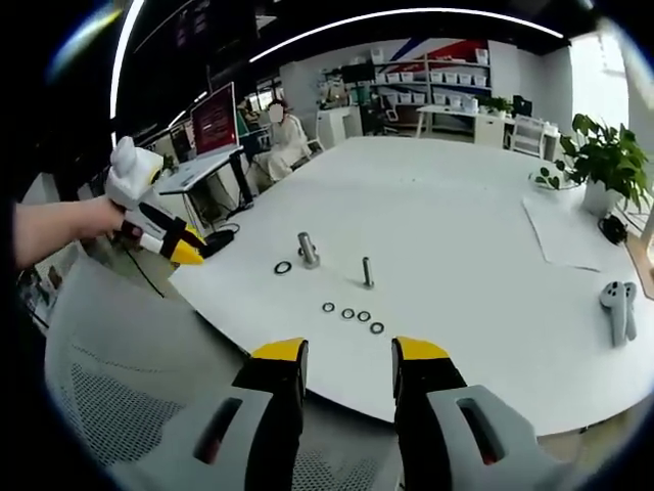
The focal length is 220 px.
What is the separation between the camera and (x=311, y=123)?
120.35 inches

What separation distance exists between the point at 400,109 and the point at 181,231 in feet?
19.114

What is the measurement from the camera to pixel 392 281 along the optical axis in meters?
0.333

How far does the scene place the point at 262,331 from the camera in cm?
29.9

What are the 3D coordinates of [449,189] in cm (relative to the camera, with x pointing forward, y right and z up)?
(53.1, 30.5, 15.2)

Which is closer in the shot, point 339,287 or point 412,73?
point 339,287

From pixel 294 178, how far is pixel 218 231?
1.208 ft

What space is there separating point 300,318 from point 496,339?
28.9 centimetres

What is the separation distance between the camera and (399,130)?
4.665 metres

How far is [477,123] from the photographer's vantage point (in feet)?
7.013

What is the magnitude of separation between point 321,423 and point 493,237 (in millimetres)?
439

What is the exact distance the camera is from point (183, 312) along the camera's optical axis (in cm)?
35.3

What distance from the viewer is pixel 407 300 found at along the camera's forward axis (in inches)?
11.88

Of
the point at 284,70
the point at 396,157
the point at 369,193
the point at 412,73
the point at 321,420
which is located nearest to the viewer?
the point at 321,420

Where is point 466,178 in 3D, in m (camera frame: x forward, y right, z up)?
(0.573, 0.401, 0.208)

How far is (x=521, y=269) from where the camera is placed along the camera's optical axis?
11.22 inches

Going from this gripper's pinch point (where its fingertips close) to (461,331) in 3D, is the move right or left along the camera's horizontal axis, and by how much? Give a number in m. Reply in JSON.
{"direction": "right", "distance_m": 0.154}

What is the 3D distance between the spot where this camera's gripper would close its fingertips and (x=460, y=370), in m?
0.185

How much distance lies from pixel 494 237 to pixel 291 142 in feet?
8.098

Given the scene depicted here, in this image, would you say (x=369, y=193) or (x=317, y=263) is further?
(x=369, y=193)

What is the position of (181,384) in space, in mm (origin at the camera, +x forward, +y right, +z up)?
(226, -264, -234)

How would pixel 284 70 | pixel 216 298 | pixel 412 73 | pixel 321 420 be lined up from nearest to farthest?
pixel 321 420
pixel 216 298
pixel 412 73
pixel 284 70

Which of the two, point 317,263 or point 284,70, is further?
point 284,70

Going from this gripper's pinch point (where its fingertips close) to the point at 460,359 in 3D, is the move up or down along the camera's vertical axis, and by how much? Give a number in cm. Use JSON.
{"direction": "down", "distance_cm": 9.0}

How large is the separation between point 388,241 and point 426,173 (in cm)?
36.6

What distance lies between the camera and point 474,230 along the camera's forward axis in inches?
15.27

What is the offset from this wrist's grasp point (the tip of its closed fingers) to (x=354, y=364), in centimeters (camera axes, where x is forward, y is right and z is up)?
(11.3, 0.7, -9.6)
